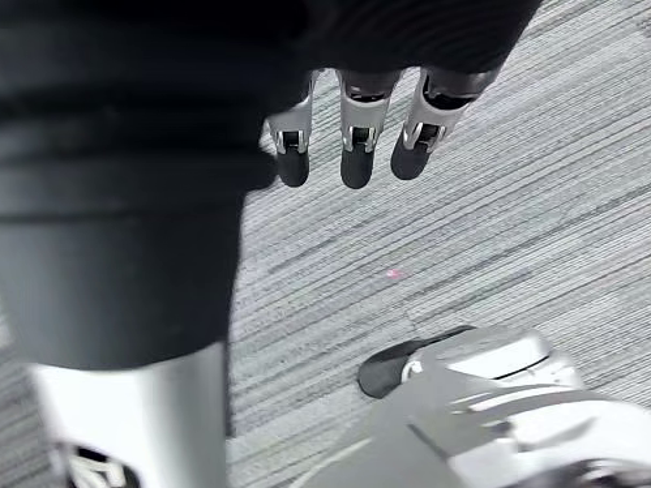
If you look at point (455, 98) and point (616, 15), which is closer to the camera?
point (455, 98)

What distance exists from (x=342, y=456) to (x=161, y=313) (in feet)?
0.377

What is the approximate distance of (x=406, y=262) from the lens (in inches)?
24.76

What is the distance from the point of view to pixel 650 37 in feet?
2.118

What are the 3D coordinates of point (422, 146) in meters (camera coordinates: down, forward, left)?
(-0.040, 0.169, -0.039)

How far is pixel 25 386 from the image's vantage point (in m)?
0.686

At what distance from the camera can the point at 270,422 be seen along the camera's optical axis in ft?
1.996

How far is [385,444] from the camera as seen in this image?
142 mm

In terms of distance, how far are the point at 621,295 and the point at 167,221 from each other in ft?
2.269

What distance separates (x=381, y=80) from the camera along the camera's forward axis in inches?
4.66

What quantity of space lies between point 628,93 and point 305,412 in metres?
0.689

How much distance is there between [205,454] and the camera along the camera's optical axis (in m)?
0.084

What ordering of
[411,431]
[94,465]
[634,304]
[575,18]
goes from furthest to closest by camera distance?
1. [575,18]
2. [634,304]
3. [411,431]
4. [94,465]

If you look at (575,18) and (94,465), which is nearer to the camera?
(94,465)

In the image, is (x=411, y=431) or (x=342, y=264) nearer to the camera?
(x=411, y=431)

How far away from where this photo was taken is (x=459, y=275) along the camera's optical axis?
2.013ft

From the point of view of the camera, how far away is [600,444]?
0.383 ft

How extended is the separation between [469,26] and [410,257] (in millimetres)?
578

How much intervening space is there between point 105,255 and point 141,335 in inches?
0.72

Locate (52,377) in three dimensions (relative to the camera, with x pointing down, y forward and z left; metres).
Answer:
(0.022, 0.060, 0.045)

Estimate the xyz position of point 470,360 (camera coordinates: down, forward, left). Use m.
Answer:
(0.084, 0.283, -0.103)

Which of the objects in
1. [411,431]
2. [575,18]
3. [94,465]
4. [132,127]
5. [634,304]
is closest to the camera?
[132,127]

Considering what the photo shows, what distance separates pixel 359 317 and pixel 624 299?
37.1cm
